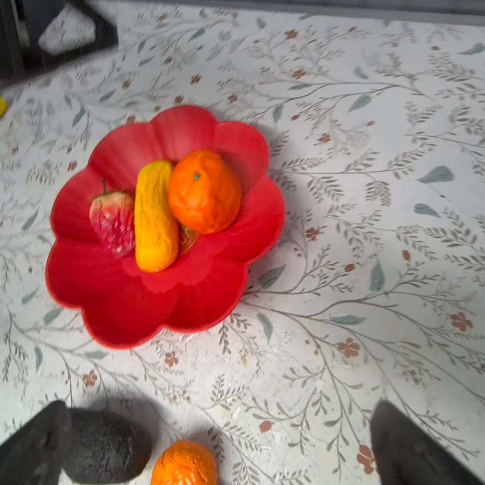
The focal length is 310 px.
<question>To slide the red flower-shaped fruit bowl at <132, 302> to the horizontal centre of the photo, which way should it move, left or right?</question>
<answer>right</answer>
<question>If the red-yellow strawberry-like fruit at <111, 212> were nudged away from the picture's centre line, which way would it travel, left or right?</question>
<answer>left</answer>
<question>Put a dot at the midpoint of the red-yellow strawberry-like fruit at <111, 212> and the small round orange plastic fruit at <205, 195>: is the small round orange plastic fruit at <205, 195> to the dot's right or left?</question>
<answer>right</answer>
<question>Is there more horizontal room between the red flower-shaped fruit bowl at <132, 302> and the right edge of the photo than between it and the left edge?</question>
<answer>yes</answer>
